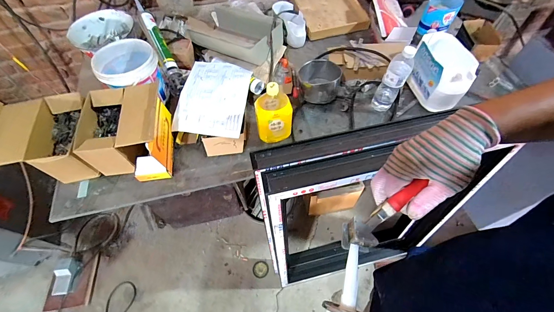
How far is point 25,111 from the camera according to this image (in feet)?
2.31

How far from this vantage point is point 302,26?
959 millimetres

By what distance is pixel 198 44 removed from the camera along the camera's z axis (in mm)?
1017

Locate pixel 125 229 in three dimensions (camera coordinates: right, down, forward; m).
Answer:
(-0.909, 0.438, 1.543)

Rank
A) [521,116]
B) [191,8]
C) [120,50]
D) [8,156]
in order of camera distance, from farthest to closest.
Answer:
[191,8] > [120,50] > [8,156] > [521,116]

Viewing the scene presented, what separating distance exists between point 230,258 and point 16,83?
1.43m

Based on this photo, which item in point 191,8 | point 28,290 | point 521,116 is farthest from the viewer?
point 28,290

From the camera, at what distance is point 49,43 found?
122.0cm

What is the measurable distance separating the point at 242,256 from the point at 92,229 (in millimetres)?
897

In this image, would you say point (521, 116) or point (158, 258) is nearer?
point (521, 116)

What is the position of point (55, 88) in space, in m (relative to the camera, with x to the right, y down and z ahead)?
(-1.202, -0.364, 1.401)

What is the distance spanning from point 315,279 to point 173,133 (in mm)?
992

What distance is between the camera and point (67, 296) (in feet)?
4.30

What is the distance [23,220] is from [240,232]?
1.07 meters

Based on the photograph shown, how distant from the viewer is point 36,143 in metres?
0.69

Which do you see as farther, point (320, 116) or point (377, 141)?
point (320, 116)

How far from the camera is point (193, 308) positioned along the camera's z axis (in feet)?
4.10

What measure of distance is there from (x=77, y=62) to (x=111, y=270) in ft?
3.60

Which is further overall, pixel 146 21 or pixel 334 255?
pixel 334 255

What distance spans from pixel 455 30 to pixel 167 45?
1.14 meters

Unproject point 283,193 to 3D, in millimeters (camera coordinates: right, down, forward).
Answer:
(15, 88, 607)

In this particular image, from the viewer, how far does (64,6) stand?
113.0 cm

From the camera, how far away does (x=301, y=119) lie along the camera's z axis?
858 mm
